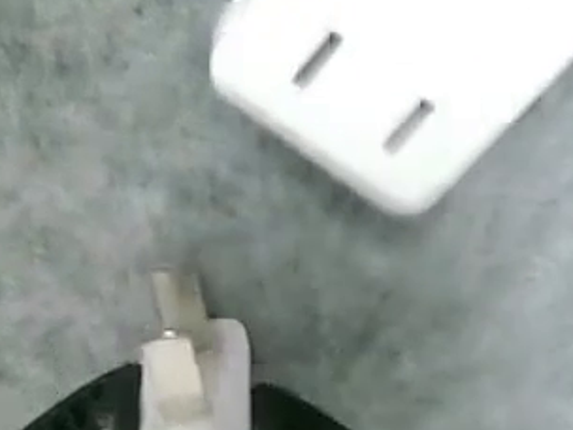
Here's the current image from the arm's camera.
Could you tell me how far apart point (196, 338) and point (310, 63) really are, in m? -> 0.044 m
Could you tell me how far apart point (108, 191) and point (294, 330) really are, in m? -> 0.034 m
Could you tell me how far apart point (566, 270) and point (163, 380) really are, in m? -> 0.058 m
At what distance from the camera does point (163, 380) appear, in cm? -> 10.7 cm
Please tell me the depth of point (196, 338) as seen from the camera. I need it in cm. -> 11.5 cm
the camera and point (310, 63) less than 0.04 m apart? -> No
